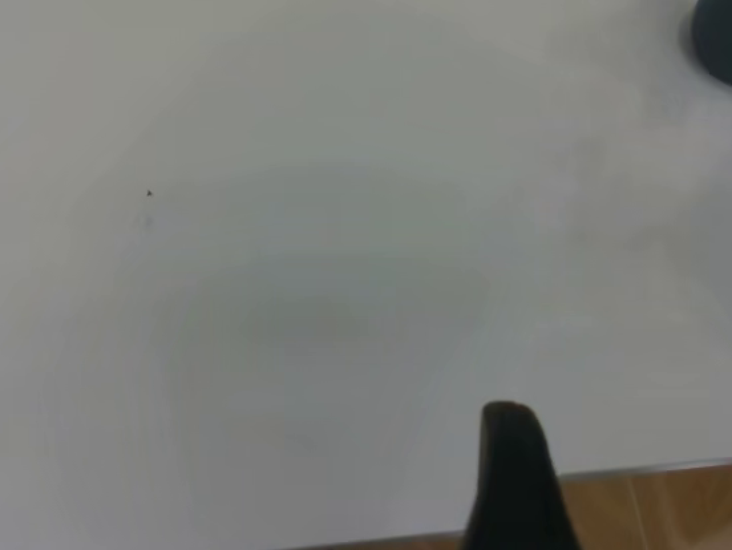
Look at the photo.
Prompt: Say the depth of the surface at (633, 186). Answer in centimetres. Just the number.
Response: 55.3

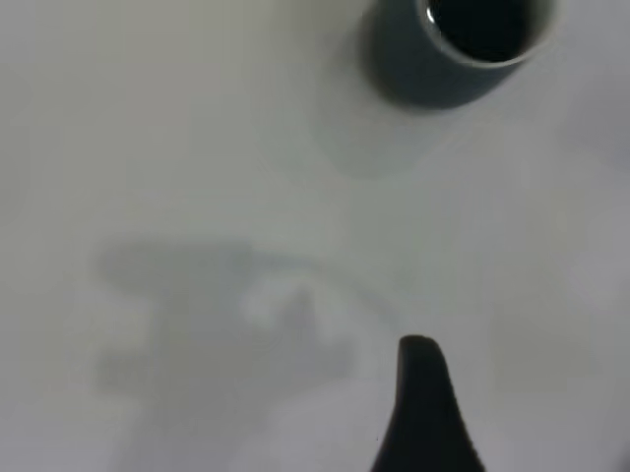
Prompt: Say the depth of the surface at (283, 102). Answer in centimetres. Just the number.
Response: 39.5

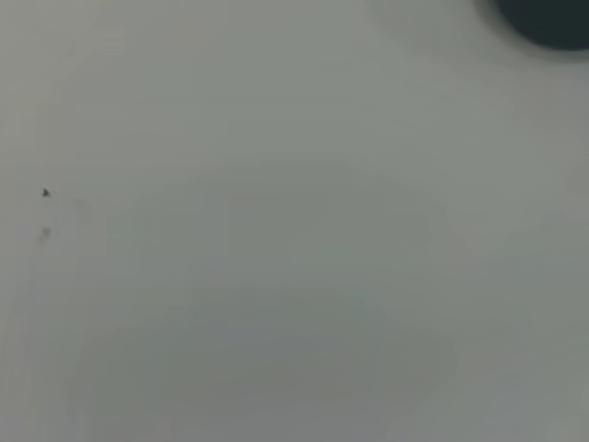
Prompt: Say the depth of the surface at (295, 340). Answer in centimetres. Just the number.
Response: 51.4

